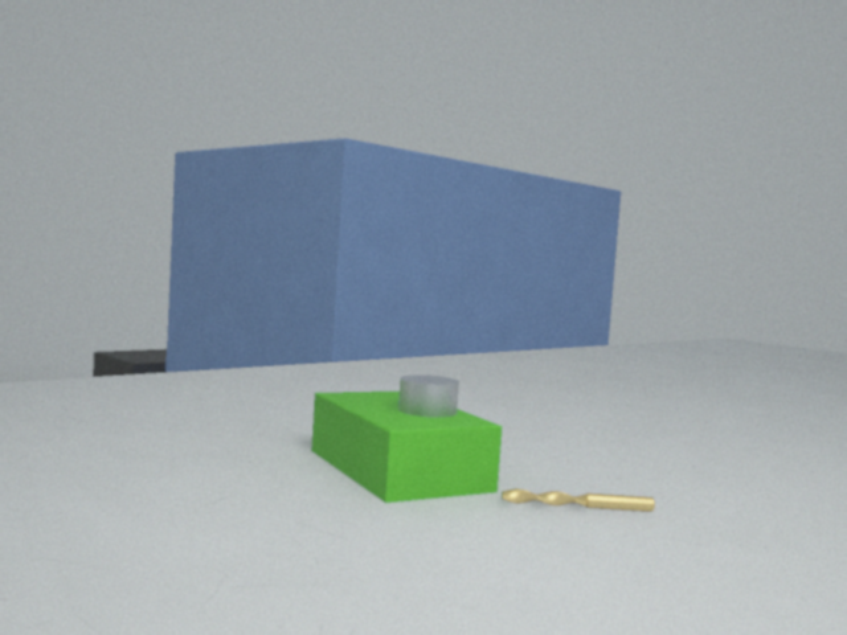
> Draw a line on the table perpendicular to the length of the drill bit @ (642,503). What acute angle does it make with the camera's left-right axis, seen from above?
~89°.
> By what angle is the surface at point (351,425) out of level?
~90°.
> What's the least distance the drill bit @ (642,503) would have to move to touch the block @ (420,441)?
~1.0 centimeters.
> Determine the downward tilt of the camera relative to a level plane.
~4°.
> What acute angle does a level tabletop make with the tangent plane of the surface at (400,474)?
~90°.
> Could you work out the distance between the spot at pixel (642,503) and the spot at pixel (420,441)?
~9.6 centimeters.
